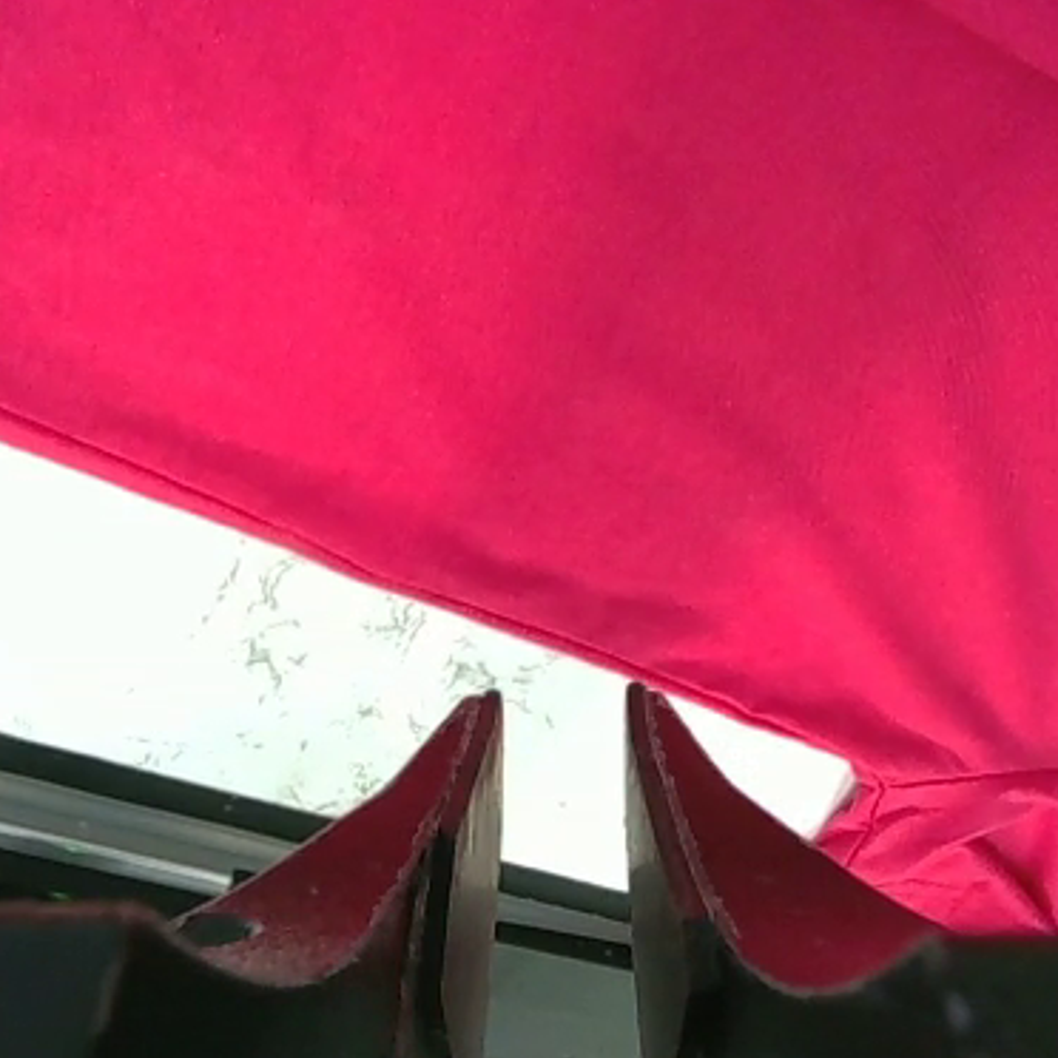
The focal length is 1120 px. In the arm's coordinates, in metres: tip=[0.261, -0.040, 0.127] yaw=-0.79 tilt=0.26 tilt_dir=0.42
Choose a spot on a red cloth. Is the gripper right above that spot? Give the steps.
Red cloth: pixel (880, 317)
Spot straight below the gripper: (512, 341)
Offset right in the picture ≈ 0.083 m
Offset up in the picture ≈ 0.003 m
Picture right, in the arm's axes = (cos(yaw), sin(yaw)) = (cos(-0.79), sin(-0.79)) = (0.704, -0.710)
Picture up, in the arm's axes = (-sin(yaw), cos(yaw)) = (0.710, 0.704)
Move = offset right * picture right + offset up * picture up = 0.083 * (0.704, -0.710) + 0.003 * (0.710, 0.704) = (0.061, -0.057) m
New position = tip + move = (0.261, -0.040) + (0.061, -0.057) = (0.322, -0.097) m
Length of the move = sqrt(0.061^2 + (-0.057)^2) = 0.083 m
Lined up (within 0.02 m)? 0.083 >= 0.02, so no
